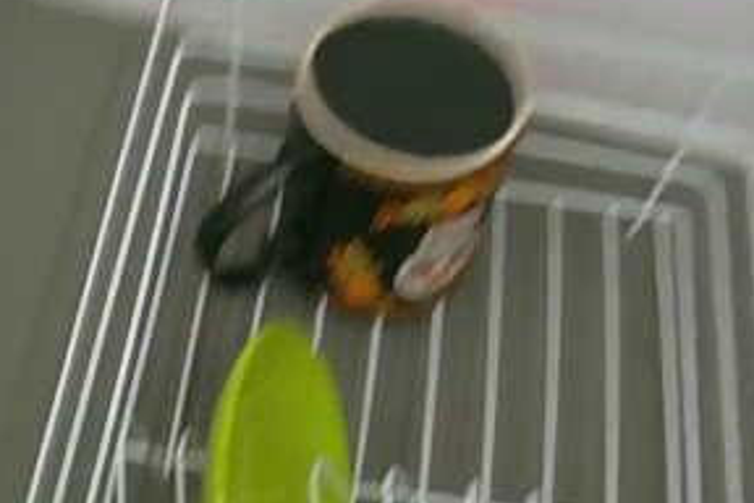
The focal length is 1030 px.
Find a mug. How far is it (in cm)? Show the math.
Position in the image: (412, 98)
Edges: (310, 281), (473, 19)
Size in pixels = √((473 − 310)² + (281 − 19)²) = 309 px
Real size ≈ 14.2 cm
Distance = focal length × real size / size in pixels = 1030 × 14.2 / 309 = 47.3 cm
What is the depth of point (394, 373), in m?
0.528
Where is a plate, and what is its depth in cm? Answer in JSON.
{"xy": [278, 425], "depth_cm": 40.2}
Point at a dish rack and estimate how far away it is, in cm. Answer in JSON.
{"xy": [627, 360], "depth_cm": 54.6}
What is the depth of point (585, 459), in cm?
51.7
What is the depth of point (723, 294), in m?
0.574
